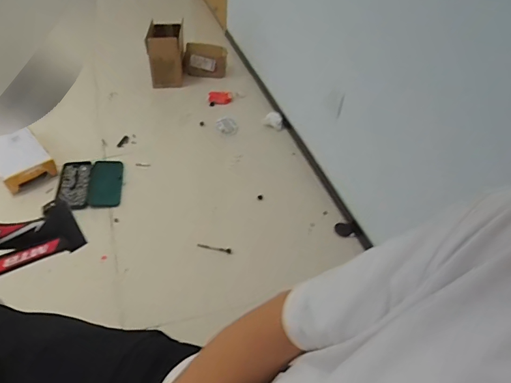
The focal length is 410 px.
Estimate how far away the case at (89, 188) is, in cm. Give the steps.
Edge pixels: (58, 185), (122, 185)
True size ~ 25.0 cm
Apparent size = 122 - 58 = 64 px
Depth = focal length * true size / apparent size = 410 * 25.0 / 64 = 160.2 cm
